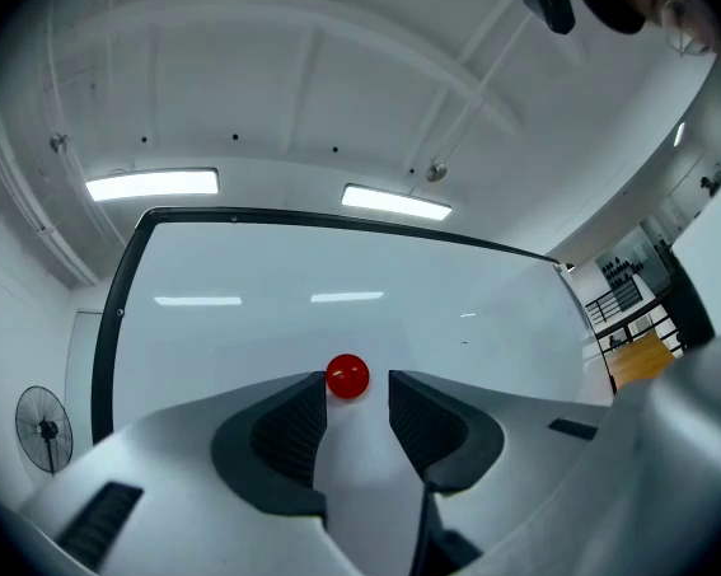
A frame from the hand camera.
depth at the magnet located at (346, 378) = 121 millimeters
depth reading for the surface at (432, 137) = 1963 millimeters
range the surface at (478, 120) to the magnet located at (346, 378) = 3094 millimeters
